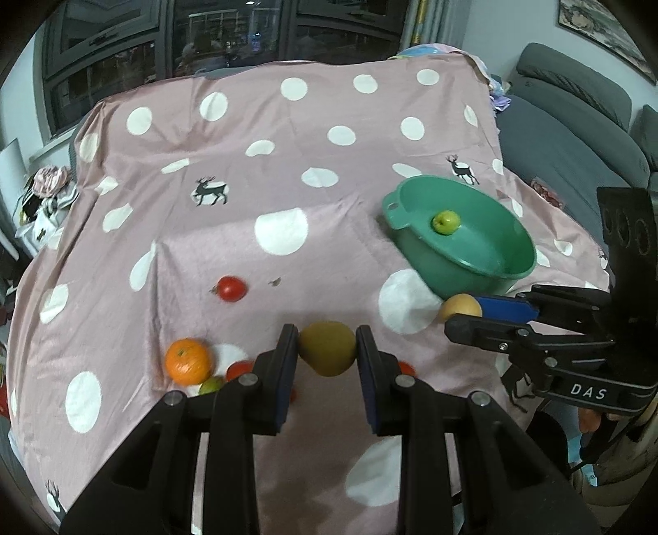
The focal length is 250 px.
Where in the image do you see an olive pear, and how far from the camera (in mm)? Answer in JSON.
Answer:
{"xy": [328, 348], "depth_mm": 103}

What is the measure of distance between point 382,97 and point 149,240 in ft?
2.10

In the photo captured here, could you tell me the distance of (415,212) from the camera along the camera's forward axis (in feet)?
1.19

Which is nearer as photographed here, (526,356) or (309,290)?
(526,356)

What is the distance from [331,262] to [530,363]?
0.24 m

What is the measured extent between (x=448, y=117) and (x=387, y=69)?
22.2 cm

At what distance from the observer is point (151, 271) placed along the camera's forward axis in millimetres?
231

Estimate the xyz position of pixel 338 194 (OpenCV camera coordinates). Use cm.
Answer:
(1.3, -12.6, 40.9)

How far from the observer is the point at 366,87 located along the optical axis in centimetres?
54.8

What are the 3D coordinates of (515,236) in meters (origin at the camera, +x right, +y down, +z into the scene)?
(0.272, -0.049, 0.296)

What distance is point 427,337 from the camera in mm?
221

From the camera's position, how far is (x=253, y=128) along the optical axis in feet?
1.67

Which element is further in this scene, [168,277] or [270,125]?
[270,125]

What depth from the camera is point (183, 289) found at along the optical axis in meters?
0.24

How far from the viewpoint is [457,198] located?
35.5 centimetres

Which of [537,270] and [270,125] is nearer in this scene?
[537,270]

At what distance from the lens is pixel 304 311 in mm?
255

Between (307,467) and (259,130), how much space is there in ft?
2.04
